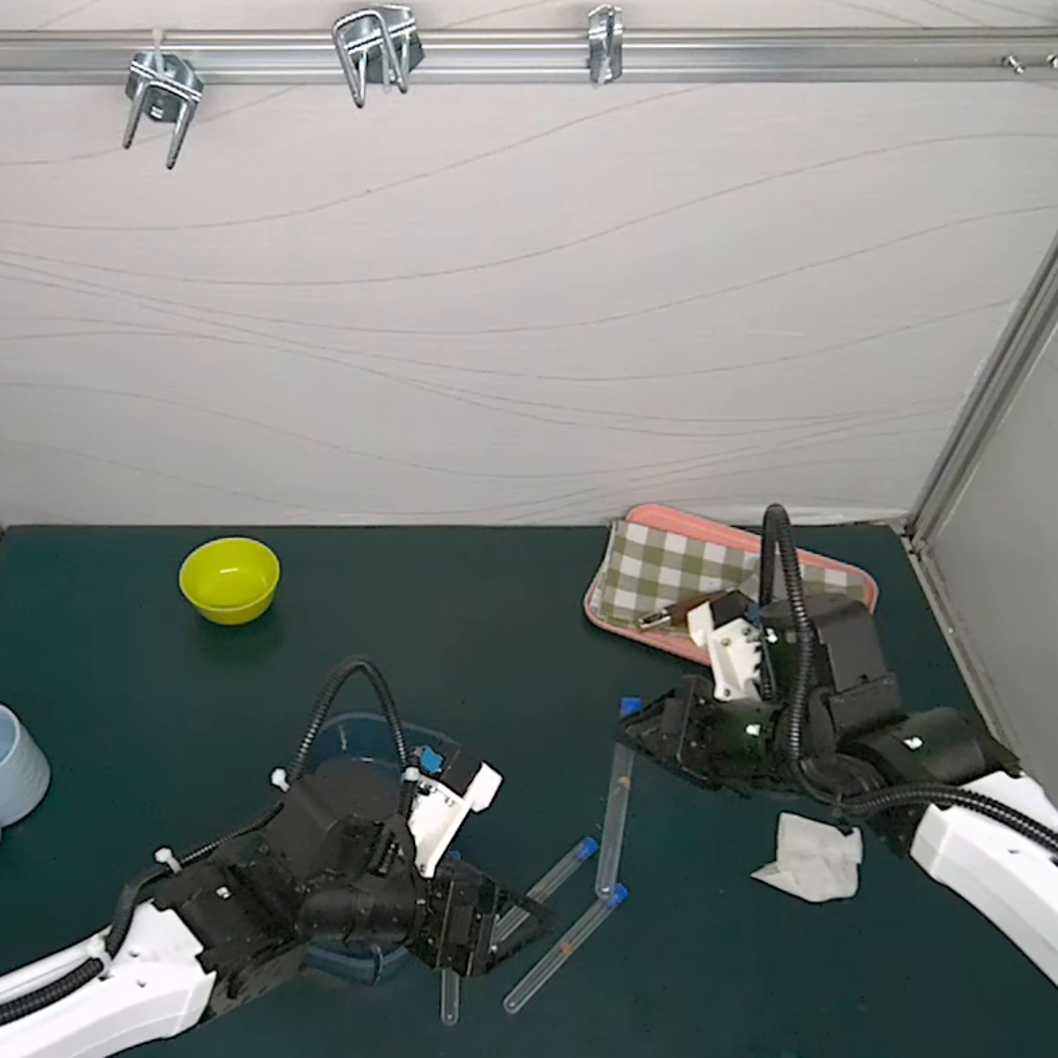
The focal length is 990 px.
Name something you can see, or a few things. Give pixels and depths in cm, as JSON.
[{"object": "yellow-green plastic bowl", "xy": [227, 580], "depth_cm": 114.6}, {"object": "small metal ring hook", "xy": [605, 58], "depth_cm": 79.4}, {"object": "metal U-bolt hook", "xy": [163, 84], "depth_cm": 80.8}, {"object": "metal clamp hook", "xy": [374, 46], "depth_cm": 78.4}]
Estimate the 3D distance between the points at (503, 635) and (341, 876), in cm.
56.5
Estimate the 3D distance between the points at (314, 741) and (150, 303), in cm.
63.1
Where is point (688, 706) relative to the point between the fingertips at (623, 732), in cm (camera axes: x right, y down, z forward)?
2.4, -3.0, -10.5
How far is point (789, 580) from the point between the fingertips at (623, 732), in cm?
23.3
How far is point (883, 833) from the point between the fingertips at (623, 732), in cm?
25.3
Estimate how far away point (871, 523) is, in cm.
127.3
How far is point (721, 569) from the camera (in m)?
1.19
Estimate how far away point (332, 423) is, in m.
1.15
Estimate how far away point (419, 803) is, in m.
0.70
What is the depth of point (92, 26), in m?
0.82
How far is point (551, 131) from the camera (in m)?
0.89
